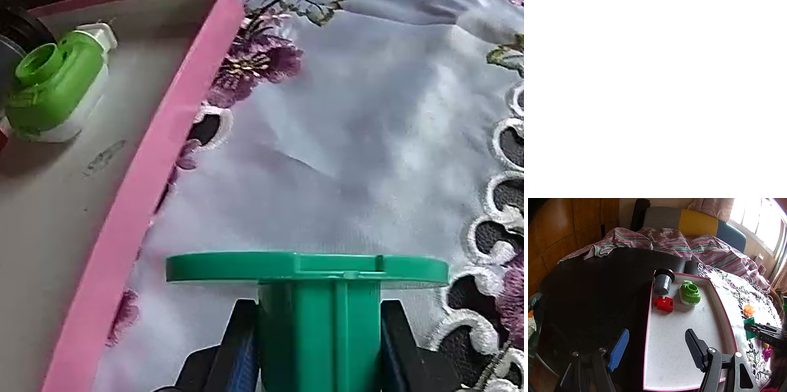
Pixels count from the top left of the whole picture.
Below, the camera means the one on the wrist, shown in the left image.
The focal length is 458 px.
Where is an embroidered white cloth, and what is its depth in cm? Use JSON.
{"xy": [402, 88], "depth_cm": 21.8}
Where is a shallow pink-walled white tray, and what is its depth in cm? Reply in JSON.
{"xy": [172, 133], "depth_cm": 19.2}
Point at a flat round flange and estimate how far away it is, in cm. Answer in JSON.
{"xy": [309, 268], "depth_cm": 9.8}
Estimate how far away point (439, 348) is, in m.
0.150
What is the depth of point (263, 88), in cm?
22.6
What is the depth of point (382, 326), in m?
0.109
